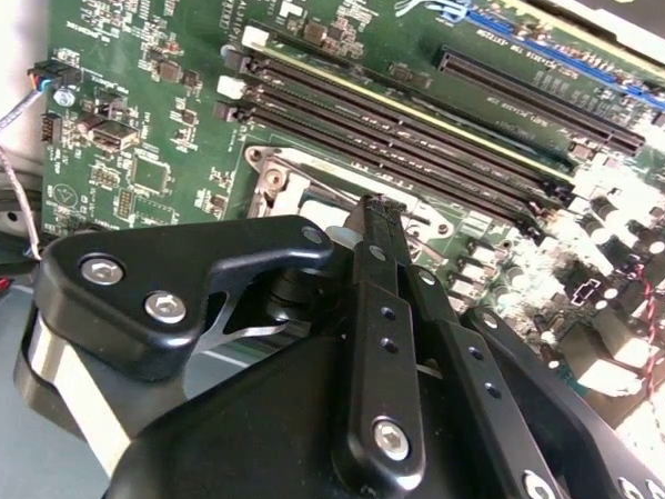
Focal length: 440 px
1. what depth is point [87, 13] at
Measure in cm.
~17.9 centimetres.
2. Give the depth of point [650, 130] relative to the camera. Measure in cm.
~17.9 centimetres.
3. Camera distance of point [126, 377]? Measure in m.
~0.070 metres.
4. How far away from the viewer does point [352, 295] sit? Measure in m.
~0.100 metres.
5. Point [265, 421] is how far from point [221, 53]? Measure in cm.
~15.2 centimetres.
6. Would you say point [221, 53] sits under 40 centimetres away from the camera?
Yes.
